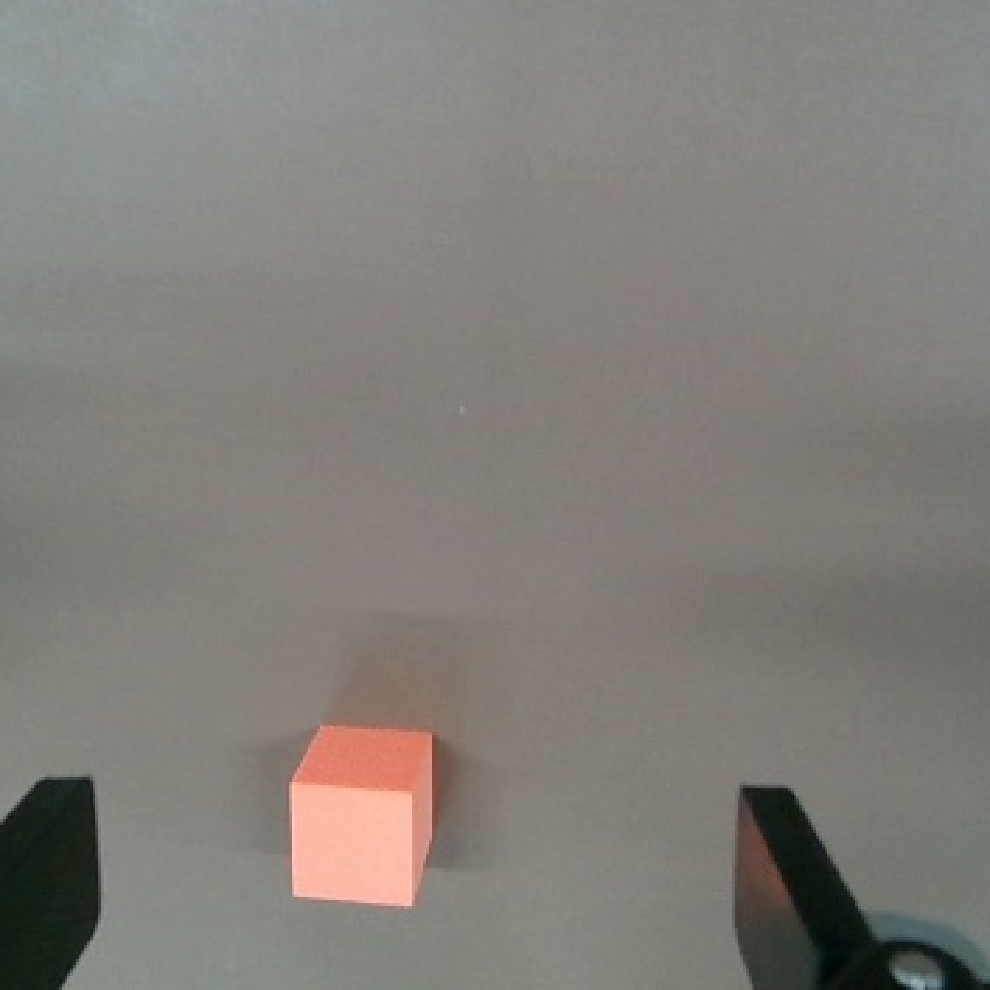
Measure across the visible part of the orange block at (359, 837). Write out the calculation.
Actual size ≈ 8.3 cm
Edges: (357, 901), (363, 727)
Size in the image = √((363 − 357)² + (901 − 727)²) = 174 px
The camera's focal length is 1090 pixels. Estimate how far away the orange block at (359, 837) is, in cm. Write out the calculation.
Distance from the camera = focal length × actual size / size in the image = 1090 × 8.3 / 174 = 52.0 cm
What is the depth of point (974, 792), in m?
0.548
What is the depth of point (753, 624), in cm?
53.9
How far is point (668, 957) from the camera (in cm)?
58.5
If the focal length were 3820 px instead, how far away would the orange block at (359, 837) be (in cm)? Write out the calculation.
Distance from the camera = focal length × actual size / size in the image = 3820 × 8.3 / 174 = 182.2 cm
